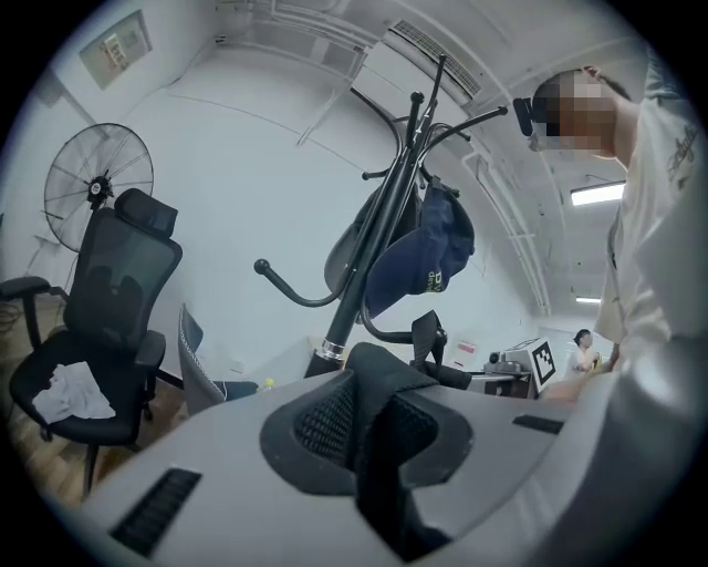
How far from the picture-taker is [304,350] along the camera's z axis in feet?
3.687

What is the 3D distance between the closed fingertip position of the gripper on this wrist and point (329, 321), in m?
1.127

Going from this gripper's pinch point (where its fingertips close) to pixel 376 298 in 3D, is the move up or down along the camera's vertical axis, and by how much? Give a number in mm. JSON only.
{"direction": "up", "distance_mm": 36}

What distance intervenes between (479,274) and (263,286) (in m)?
2.610

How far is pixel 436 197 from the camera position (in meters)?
0.259

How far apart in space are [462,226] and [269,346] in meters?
1.207

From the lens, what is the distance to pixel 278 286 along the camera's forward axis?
213 millimetres

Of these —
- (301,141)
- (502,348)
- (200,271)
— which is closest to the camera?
(200,271)

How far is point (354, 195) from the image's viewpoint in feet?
4.208

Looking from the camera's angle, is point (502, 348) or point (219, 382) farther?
point (502, 348)

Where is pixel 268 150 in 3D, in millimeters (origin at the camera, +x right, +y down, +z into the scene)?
(-670, -1040, 979)

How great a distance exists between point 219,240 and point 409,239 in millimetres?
1188

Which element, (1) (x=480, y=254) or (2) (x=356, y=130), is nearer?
(2) (x=356, y=130)

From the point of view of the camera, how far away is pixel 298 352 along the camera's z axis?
1.103m

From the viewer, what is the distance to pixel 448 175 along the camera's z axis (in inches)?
72.12

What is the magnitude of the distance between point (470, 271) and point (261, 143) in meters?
2.652

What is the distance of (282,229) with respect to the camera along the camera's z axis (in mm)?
1058

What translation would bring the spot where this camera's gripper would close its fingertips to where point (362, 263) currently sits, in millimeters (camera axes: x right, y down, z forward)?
(1, -87, 135)

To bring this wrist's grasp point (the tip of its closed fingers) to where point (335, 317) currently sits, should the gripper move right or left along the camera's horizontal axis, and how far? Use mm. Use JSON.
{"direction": "left", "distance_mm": 37}

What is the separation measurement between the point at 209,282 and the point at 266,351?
58.6cm

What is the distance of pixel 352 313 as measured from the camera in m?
0.234

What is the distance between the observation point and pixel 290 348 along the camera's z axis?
1.081 m

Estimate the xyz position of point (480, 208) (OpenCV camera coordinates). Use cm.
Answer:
(195.7, -121.5, 212.8)

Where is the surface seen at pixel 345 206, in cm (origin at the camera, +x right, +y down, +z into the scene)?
(-8.2, -63.2, 125.0)

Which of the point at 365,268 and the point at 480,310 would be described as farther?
the point at 480,310

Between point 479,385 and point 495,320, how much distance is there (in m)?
3.105

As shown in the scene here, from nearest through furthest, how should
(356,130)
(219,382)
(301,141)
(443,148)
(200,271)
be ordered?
(219,382)
(200,271)
(301,141)
(356,130)
(443,148)
